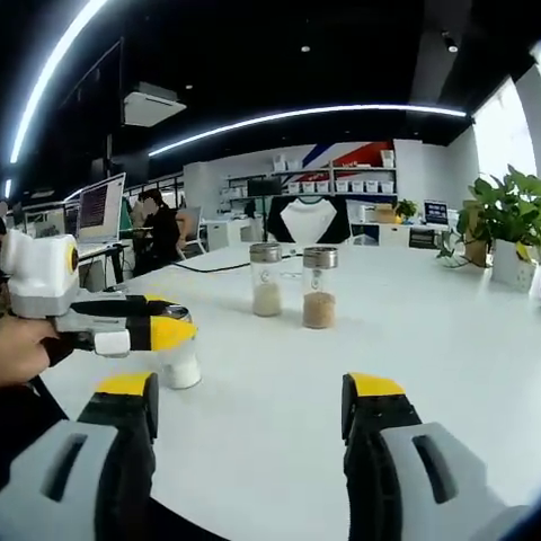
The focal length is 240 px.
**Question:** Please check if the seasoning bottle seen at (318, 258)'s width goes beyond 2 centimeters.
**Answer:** Yes

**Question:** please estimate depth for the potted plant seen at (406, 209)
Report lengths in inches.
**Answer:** Approx. 97.3 inches

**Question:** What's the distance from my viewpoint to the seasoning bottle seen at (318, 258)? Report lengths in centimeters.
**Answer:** Approx. 33.0 centimeters

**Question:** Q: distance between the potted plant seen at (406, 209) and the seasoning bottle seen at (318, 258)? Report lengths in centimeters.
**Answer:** Approx. 295.3 centimeters

